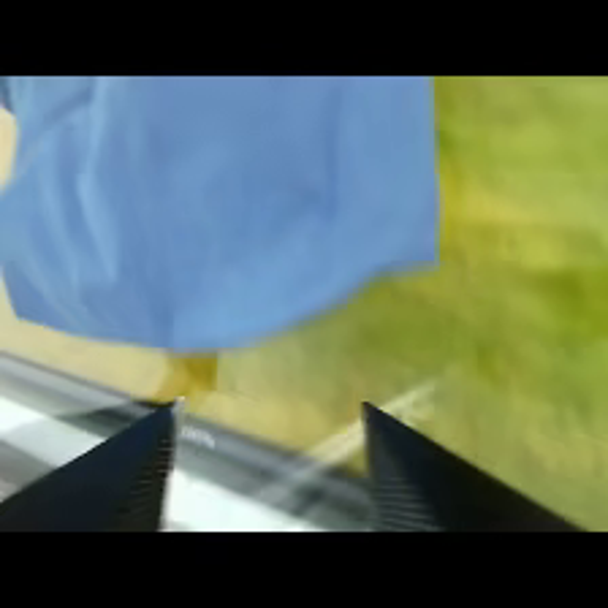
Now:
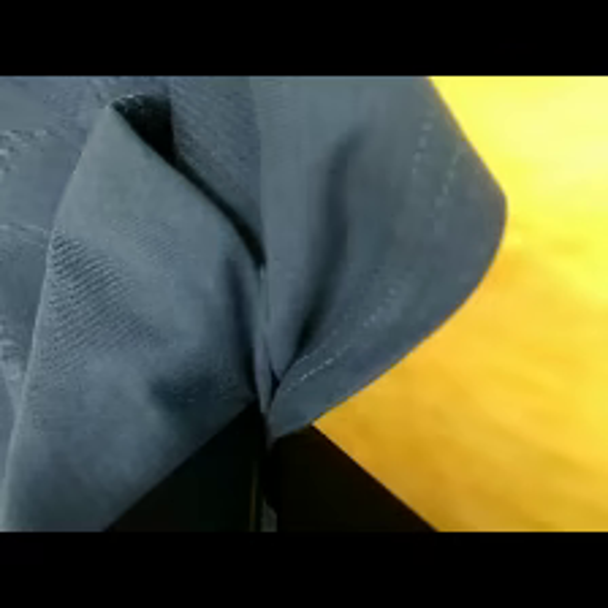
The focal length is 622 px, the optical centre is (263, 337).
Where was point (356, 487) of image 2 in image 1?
on the gripper
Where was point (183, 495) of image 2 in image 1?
on the gripper
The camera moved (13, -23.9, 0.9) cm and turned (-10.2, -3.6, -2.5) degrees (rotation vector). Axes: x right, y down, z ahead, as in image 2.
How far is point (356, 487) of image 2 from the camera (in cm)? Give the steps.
Match in image 1: it moves with the camera, so can't triangulate
Depth ≈ 13.8 cm
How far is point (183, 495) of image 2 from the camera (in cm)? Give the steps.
Match in image 1: it moves with the camera, so can't triangulate
Depth ≈ 13.2 cm
